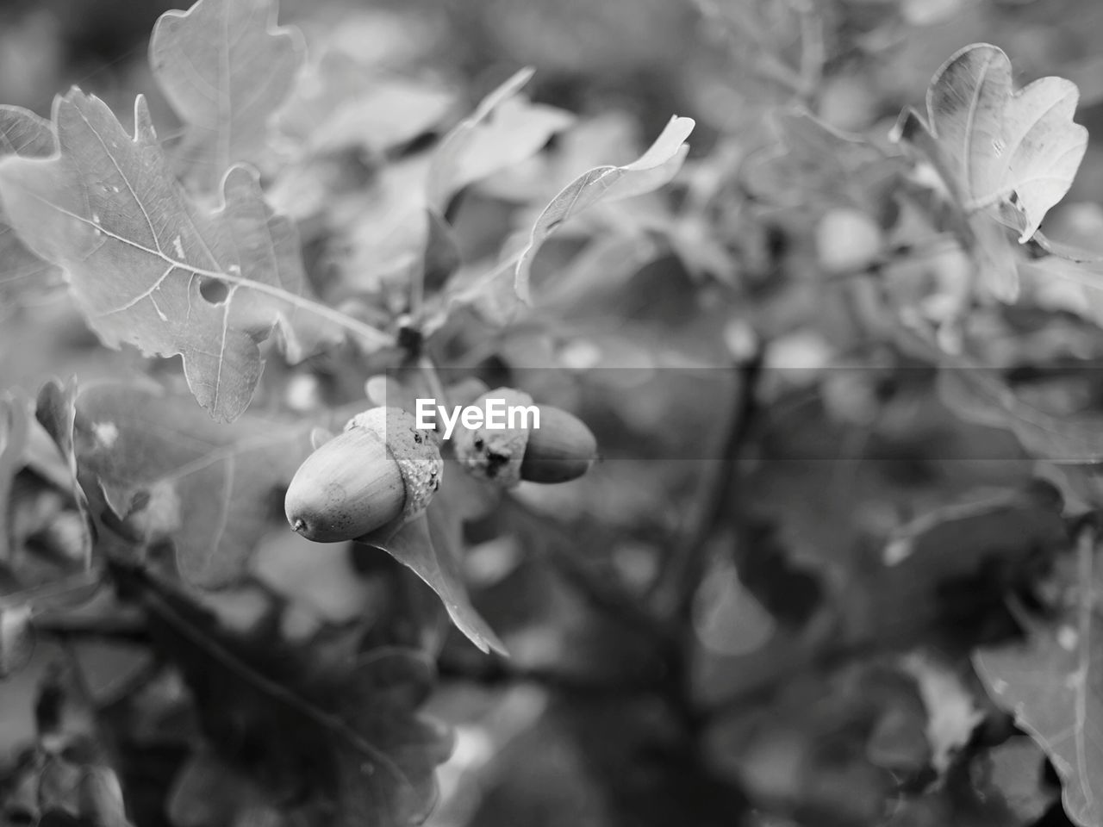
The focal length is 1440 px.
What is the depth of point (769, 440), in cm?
36.2
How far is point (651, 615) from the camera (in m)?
0.359
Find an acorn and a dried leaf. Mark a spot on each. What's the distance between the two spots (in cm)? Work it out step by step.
Acorn: at (365, 479), depth: about 23.2 cm
Dried leaf: at (999, 138), depth: about 24.7 cm
Gap across the image: about 12.2 cm
Depth gap = 24.7 - 23.2 = 1.5 cm
Straight-line distance = sqrt(gap across the image^2 + depth gap^2) = sqrt(12.2^2 + 1.5^2) = 12.3 cm
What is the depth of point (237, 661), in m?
0.290
